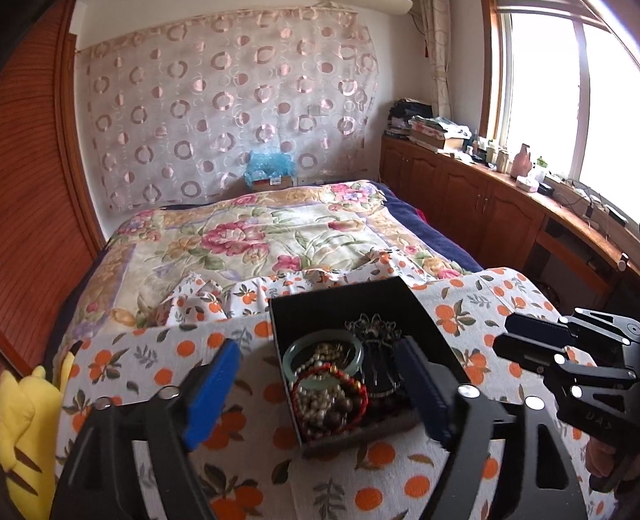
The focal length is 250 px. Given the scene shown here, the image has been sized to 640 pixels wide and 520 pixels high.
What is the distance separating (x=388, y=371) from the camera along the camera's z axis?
20.2cm

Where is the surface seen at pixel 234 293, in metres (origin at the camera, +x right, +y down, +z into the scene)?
(-0.220, 0.085, 0.627)

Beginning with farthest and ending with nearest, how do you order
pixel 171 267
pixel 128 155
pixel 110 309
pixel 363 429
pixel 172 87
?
pixel 128 155 > pixel 172 87 > pixel 171 267 > pixel 110 309 > pixel 363 429

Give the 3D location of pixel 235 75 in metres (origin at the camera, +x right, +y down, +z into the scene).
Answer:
(-0.587, -1.313, 1.364)

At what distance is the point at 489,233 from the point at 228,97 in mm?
1903

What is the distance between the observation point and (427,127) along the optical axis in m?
1.445

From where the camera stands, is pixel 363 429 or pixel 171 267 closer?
pixel 363 429

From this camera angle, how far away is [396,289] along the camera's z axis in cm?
23.4

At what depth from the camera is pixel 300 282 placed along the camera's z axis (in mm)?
718

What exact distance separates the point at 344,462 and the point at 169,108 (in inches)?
79.14

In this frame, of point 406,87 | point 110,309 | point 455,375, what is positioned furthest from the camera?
point 406,87

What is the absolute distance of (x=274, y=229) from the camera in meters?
1.000

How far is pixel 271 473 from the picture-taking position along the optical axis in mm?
136

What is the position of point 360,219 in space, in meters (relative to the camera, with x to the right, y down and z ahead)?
(0.178, -0.176, 1.088)

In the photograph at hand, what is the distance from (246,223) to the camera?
1.051m

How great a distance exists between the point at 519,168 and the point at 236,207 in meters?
1.583

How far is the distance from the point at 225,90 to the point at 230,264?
1.412 meters

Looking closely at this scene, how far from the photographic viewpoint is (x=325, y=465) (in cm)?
14.3

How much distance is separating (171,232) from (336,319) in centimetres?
104.0

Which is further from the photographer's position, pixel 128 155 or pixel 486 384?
pixel 128 155

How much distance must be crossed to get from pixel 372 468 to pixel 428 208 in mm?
1781

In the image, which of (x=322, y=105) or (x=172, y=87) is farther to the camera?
(x=322, y=105)

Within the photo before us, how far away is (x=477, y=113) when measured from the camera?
54.22 inches
